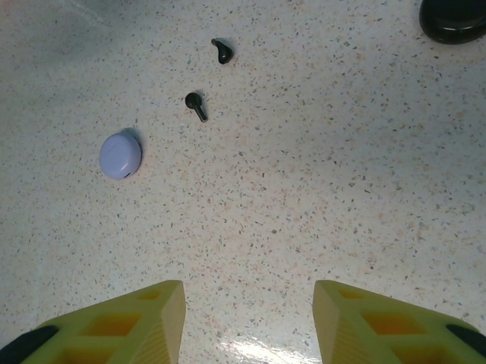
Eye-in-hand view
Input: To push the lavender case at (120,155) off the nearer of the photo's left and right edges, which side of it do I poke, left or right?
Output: right
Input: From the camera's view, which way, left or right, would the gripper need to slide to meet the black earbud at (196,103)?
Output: left
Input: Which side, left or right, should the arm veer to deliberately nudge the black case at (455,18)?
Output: right
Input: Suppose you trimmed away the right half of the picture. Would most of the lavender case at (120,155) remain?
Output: yes
